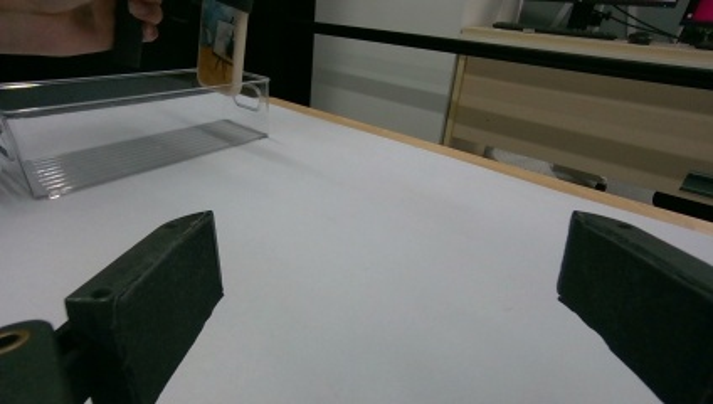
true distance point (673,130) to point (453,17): 31.5 inches
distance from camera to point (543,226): 12.7 inches
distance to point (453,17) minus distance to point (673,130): 9.0 inches
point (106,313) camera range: 2.2 inches
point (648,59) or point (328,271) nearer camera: point (328,271)
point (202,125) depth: 15.9 inches
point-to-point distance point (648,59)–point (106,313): 55.8 inches
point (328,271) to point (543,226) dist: 7.9 inches
